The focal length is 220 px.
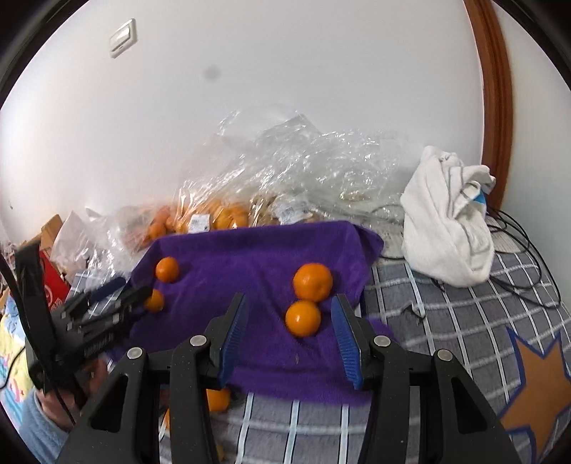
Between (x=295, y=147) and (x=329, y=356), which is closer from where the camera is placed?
(x=329, y=356)

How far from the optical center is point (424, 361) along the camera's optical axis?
65mm

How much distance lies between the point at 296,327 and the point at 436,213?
0.650 ft

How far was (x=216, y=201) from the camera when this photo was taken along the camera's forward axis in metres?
0.408

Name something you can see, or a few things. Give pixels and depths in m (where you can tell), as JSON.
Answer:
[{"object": "purple towel", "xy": [250, 257], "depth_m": 0.315}, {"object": "red box", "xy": [54, 286]}, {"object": "white cloth", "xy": [446, 221], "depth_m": 0.199}, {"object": "bigger orange", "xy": [312, 282], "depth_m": 0.219}, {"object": "grey checked bedspread", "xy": [446, 339], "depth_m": 0.162}]

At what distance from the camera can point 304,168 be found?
0.361 m

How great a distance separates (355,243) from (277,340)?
14.3cm

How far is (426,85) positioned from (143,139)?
624mm

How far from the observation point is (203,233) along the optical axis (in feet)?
1.087

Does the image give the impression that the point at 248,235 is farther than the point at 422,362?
Yes

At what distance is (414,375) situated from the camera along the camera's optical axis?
6.1cm

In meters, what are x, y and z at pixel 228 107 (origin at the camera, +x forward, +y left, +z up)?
(0.357, 0.118, 0.262)

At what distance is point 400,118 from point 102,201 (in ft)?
2.753

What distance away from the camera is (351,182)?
0.359 m

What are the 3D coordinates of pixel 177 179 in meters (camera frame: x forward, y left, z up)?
(0.453, 0.263, 0.147)

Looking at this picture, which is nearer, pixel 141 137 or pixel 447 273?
pixel 447 273

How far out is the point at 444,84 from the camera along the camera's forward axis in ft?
0.889

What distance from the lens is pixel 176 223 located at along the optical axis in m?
0.420
